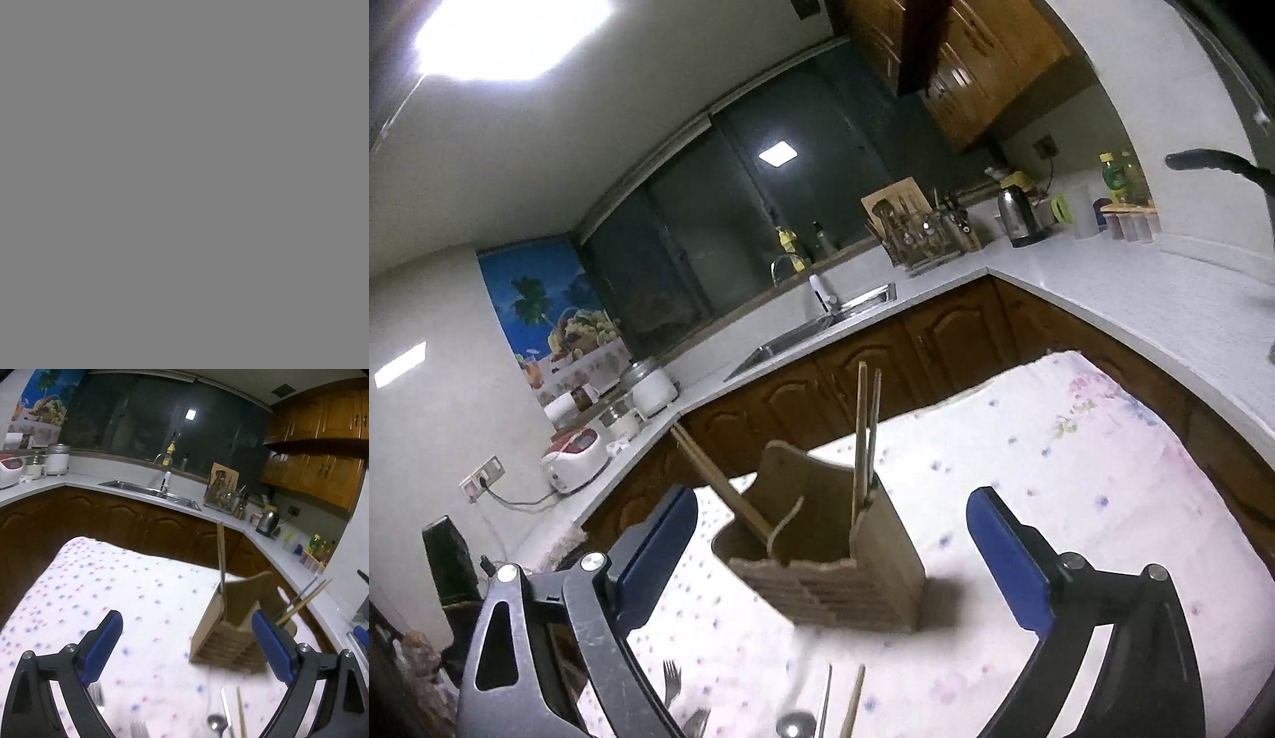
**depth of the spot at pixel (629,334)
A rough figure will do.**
The depth is 2.2 meters.

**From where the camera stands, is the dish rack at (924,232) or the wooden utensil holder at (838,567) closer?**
It's the wooden utensil holder.

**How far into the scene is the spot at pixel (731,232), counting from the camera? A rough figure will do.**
Its depth is about 1.9 meters.

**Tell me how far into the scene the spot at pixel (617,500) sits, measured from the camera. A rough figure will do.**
It's roughly 1.1 meters from the lens.

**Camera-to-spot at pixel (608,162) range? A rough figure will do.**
Estimated at 1.4 meters.

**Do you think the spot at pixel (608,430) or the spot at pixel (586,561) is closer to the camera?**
The spot at pixel (586,561), by the look of it.

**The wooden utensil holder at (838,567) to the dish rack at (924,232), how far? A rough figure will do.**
roughly 1.5 meters

